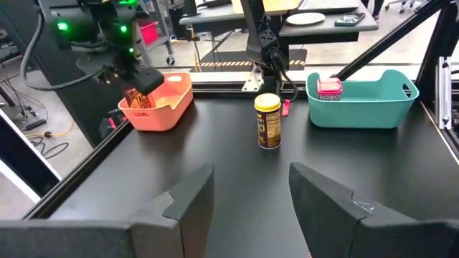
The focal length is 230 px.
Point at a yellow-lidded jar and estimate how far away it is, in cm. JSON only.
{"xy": [267, 104], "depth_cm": 43.6}
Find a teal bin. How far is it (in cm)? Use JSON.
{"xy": [374, 104], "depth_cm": 44.2}
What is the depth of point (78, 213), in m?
0.431
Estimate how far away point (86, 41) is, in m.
0.369
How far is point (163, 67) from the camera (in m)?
3.319
